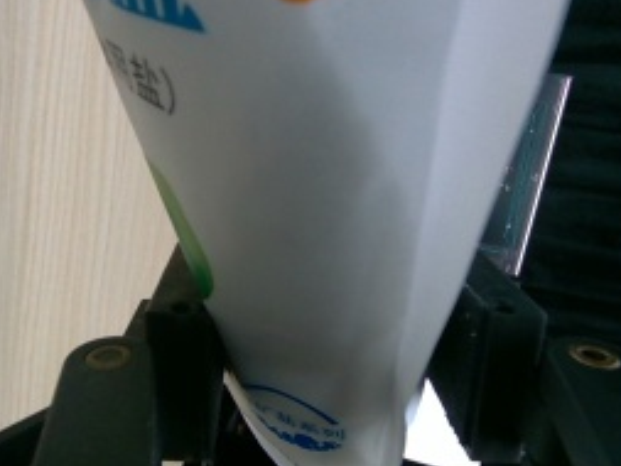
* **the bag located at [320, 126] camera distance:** 5.3 centimetres.
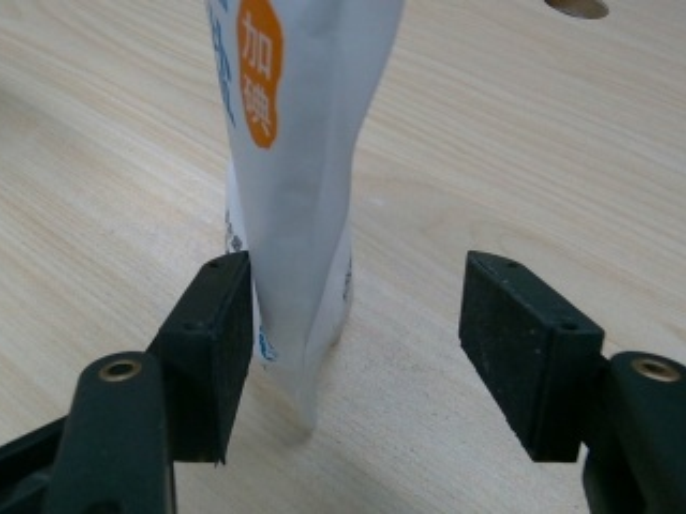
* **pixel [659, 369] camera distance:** 7.0 centimetres.
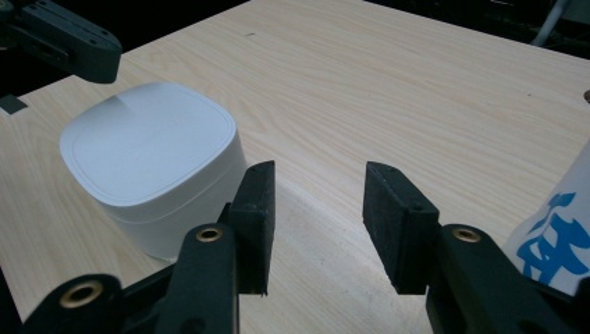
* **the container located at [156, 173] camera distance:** 13.1 centimetres.
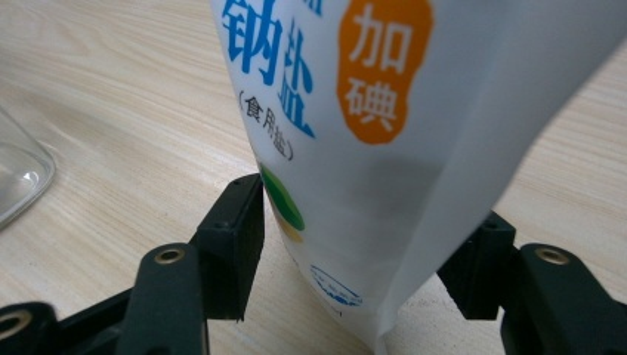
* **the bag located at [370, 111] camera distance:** 4.3 centimetres.
